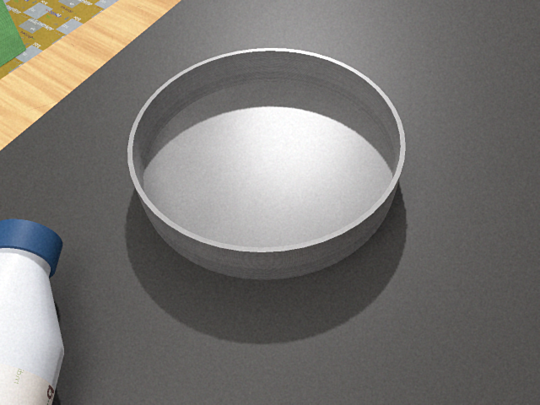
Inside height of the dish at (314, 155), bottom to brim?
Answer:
1 inch.
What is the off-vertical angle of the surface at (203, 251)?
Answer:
1°.
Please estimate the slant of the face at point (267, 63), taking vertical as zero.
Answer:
1°.
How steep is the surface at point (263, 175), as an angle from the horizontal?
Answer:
0°.
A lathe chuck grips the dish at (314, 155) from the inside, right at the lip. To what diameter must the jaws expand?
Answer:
5 inches.
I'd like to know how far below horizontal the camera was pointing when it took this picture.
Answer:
53°.
